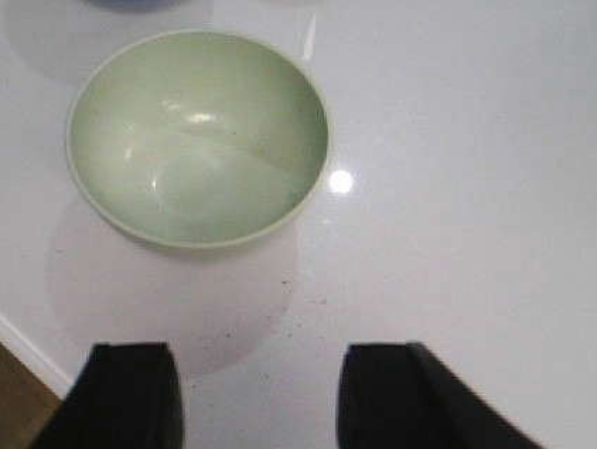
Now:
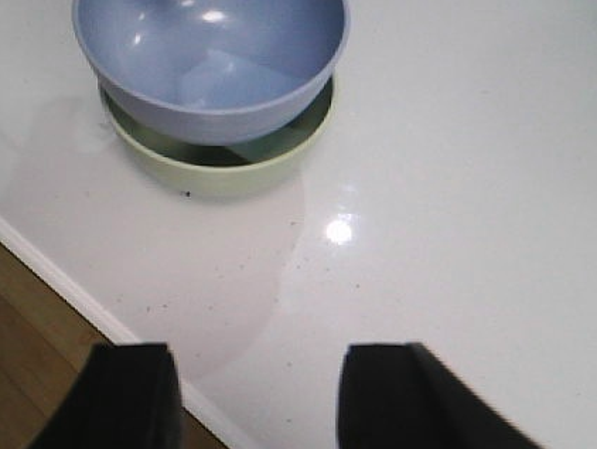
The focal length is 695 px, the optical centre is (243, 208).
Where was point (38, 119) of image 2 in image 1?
[2, 161]
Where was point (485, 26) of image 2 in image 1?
[500, 32]
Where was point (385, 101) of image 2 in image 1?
[387, 128]
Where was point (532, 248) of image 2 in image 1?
[549, 304]
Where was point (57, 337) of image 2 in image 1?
hidden
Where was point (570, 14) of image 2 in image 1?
[595, 15]
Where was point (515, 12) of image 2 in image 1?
[533, 13]
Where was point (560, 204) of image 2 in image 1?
[581, 250]
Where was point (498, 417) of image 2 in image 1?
on the gripper
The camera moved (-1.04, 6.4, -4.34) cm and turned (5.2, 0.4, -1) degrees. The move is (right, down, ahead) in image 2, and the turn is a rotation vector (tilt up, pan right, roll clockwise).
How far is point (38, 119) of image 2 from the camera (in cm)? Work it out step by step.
In image 1: (2, 161)
Lens distortion: small
Corrected for the turn = (2, 161) rotated by (-5.2, -0.4, 1) degrees = (-3, 220)
Disparity in y = 220 - 119 = 101 px
Pixels from centre = 220 - 208 = 12 px
Depth = (focal length · move down - pixels from centre · move ahead) / disparity = (695 · 6.4 - 12 · (-4.34)) / 101 = (4448 - (-52.08)) / 101 = 4500.08 / 101 = 44.6 cm
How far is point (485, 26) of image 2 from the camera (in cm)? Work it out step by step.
In image 1: (500, 32)
Lens distortion: small
Corrected for the turn = (500, 32) rotated by (-5.2, -0.4, 1) degrees = (492, 102)
Disparity in y = 102 - 26 = 76 px
Pixels from centre = 102 - 208 = -106 px
Depth = (focal length · move down - pixels from centre · move ahead) / disparity = (695 · 6.4 - (-106) · (-4.34)) / 76 = (4448 - 460.04) / 76 = 3987.96 / 76 = 52.5 cm
